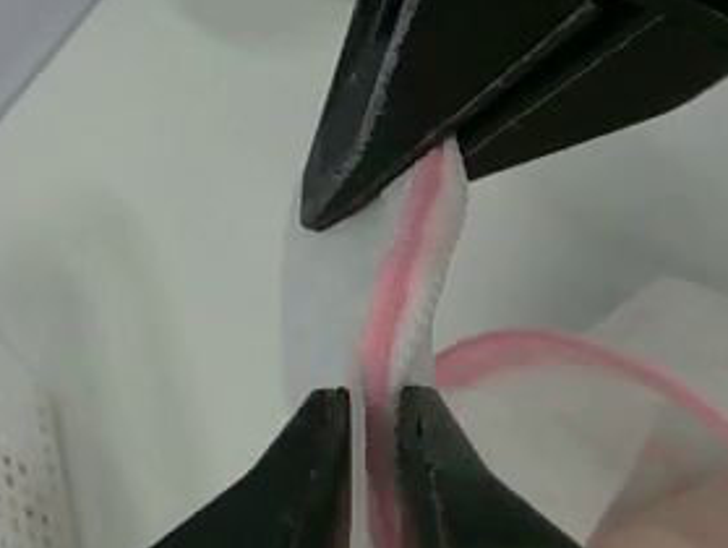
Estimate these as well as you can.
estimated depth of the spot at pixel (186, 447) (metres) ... 0.47
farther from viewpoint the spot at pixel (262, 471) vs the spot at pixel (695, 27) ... spot at pixel (695, 27)
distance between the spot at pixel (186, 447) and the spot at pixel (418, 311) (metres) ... 0.34
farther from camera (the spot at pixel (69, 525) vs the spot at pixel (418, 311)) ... spot at pixel (69, 525)
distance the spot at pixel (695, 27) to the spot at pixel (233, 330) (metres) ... 0.36
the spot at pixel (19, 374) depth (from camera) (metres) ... 0.49
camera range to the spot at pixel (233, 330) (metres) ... 0.48
